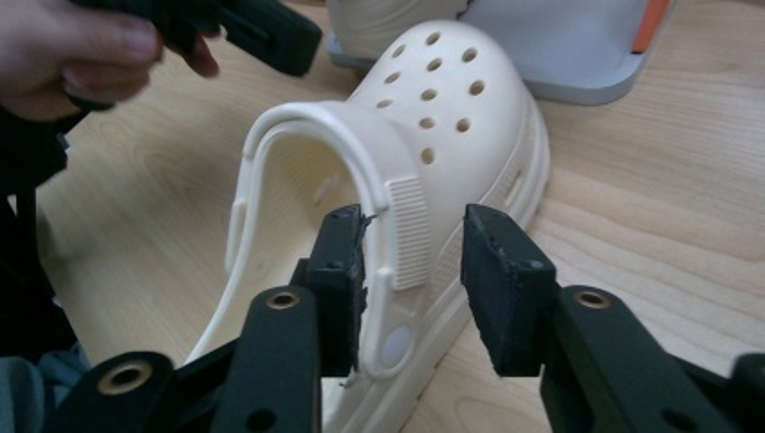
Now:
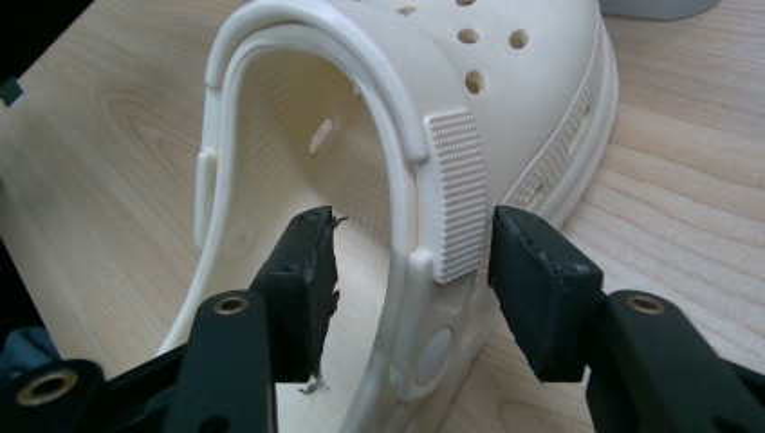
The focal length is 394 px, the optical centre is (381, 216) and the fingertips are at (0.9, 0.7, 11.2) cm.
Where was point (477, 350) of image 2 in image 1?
[439, 357]
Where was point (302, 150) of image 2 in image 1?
[308, 200]
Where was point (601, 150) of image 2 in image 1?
[536, 203]
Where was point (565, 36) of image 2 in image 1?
[496, 123]
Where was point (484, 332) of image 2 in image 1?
[443, 342]
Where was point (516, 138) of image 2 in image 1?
[459, 194]
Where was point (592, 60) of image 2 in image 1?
[520, 139]
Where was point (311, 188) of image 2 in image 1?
[314, 230]
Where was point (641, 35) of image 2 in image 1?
[571, 115]
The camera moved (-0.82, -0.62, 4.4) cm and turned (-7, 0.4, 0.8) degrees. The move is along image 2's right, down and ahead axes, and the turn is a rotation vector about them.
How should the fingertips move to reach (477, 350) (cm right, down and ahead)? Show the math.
In image 1: (439, 357)
Lens distortion: small
With the camera's turn undone = (439, 357) rotated by (7, -0.4, -0.8) degrees = (436, 304)
Parallax in y = 304 - 350 = -46 px
Pixels from centre = 304 - 216 = 88 px
Depth = (focal length * move down - pixels from centre * move ahead) / parallax = (394 * (-0.62) - 88 * 4.4) / (-46) = (-244.28 - 387.2) / (-46) = -631.48 / (-46) = 13.7 cm
Right of the camera = (x - centre x) * depth / focal length = (477 - 381) * 13.7 / 394 = 3.3 cm
Down from the camera = (y - centre y) * depth / focal length = (350 - 216) * 13.7 / 394 = 4.7 cm
From the fingertips = (right, down, depth) - fingertips = (3.3, 4.7, 13.7) - (0.9, 0.7, 11.2) = (2.4, 4.0, 2.5) cm
Between the fingers? no
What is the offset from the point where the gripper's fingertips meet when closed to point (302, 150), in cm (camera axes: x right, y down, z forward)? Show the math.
In image 1: (308, 200)
Lens distortion: small
With the camera's turn undone = (308, 200) rotated by (7, -0.4, -0.8) degrees = (304, 152)
Parallax in x = 304 - 302 = 2 px, too small to triangulate
Estimated depth: about 17.9 cm
Right of the camera = (x - centre x) * depth / focal length = (302 - 381) * 17.9 / 394 = -3.6 cm
Down from the camera = (y - centre y) * depth / focal length = (150 - 216) * 17.9 / 394 = -3.0 cm
From the fingertips = (right, down, depth) - fingertips = (-3.6, -3.0, 17.9) - (0.9, 0.7, 11.2) = (-4.5, -3.7, 6.7) cm
Between the fingers? no
